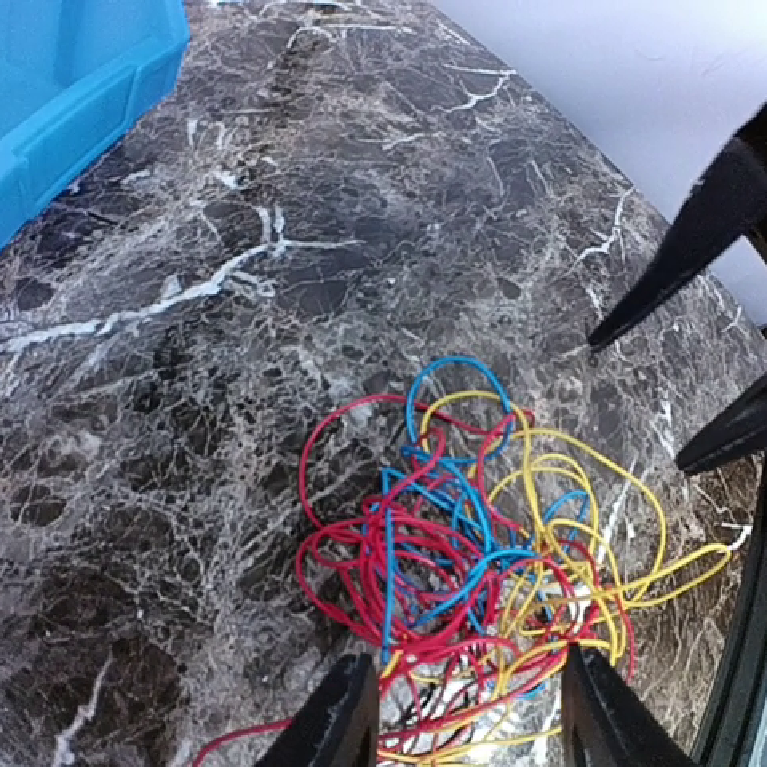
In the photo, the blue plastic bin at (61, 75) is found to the left of the gripper.
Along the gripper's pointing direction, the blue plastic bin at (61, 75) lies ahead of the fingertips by 186 mm.
